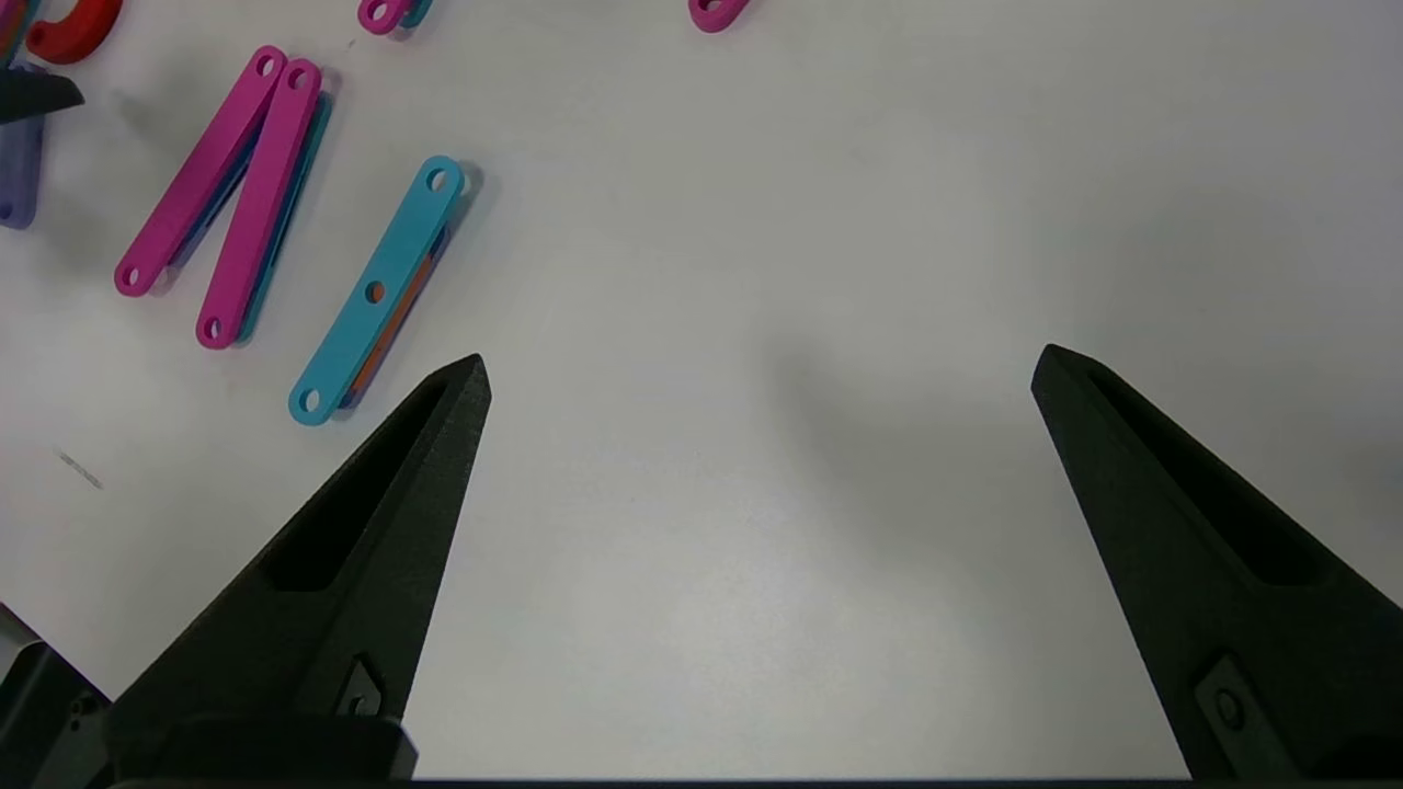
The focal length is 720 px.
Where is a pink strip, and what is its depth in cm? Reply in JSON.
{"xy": [236, 122], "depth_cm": 30.7}
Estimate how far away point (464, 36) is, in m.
0.29
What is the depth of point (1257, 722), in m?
0.07
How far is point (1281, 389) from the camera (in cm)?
20.2
